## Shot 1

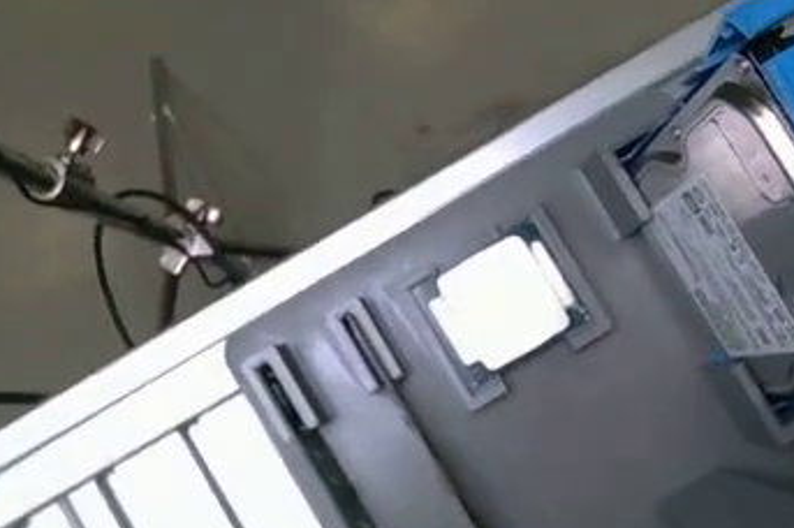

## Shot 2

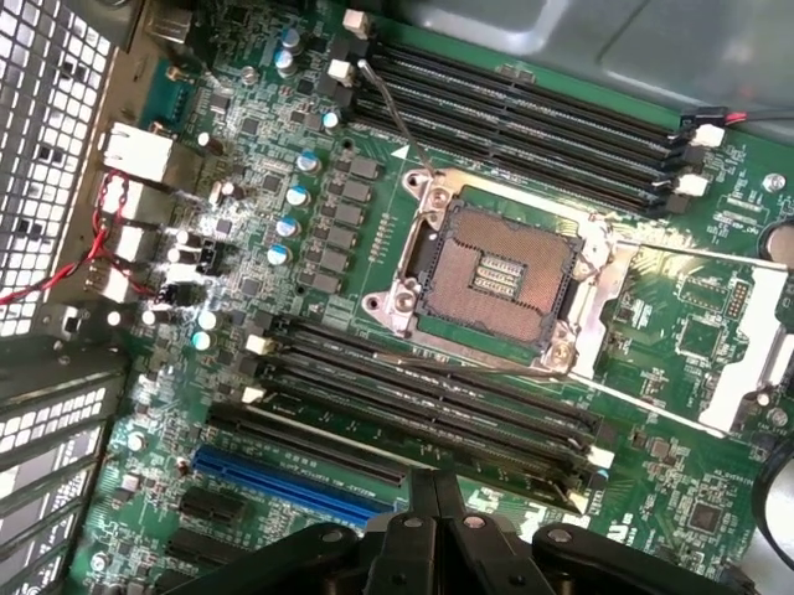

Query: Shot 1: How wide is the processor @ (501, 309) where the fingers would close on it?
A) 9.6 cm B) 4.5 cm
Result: B)
